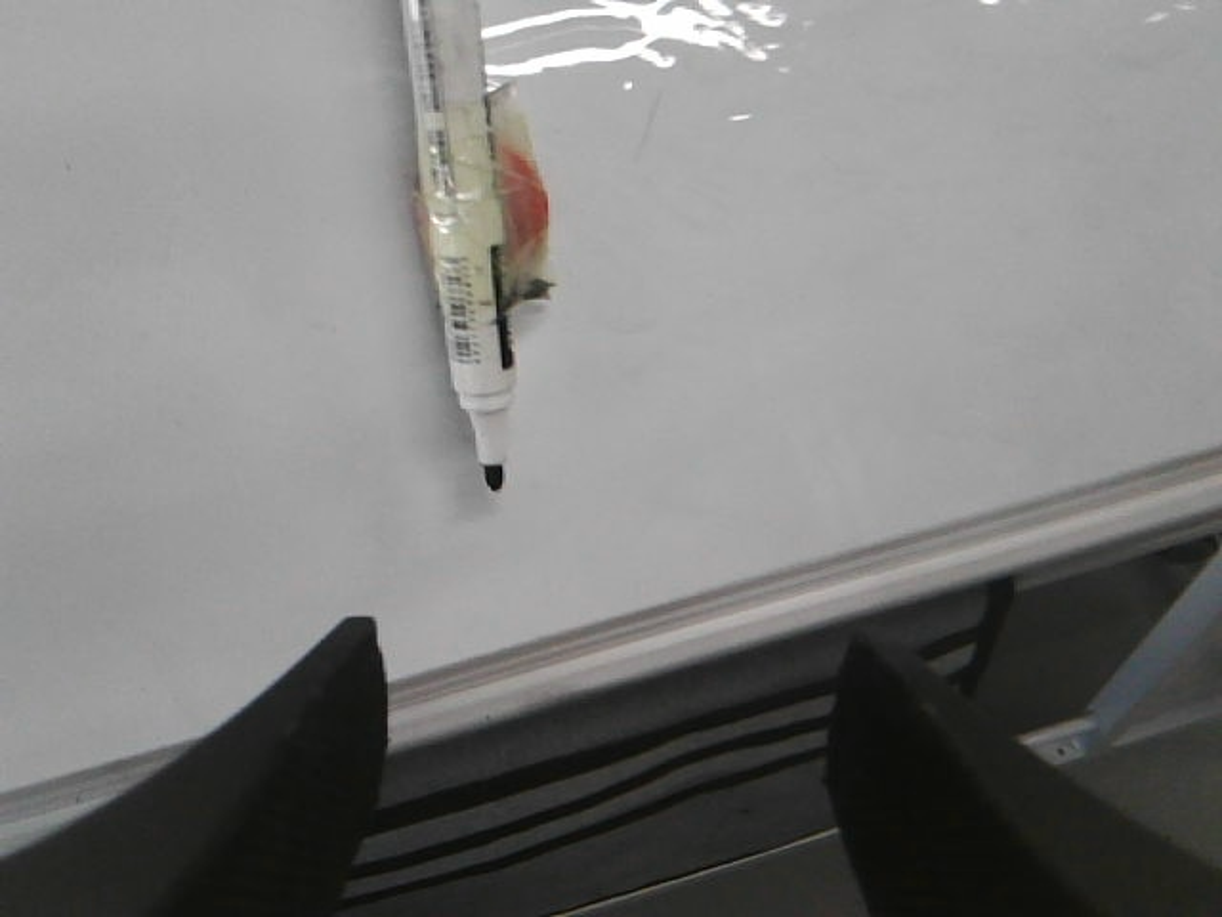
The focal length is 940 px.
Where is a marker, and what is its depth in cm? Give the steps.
Pixel: (461, 195)
Opposite edges: (431, 247), (505, 238)
Apparent size = √((505 - 431)² + (247 - 238)²) = 75 px
Actual size ≈ 1.7 cm
Depth = focal length × actual size / apparent size = 940 × 1.7 / 75 = 21.3 cm
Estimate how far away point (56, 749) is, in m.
0.254
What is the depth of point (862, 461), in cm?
27.3
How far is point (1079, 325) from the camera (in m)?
0.271
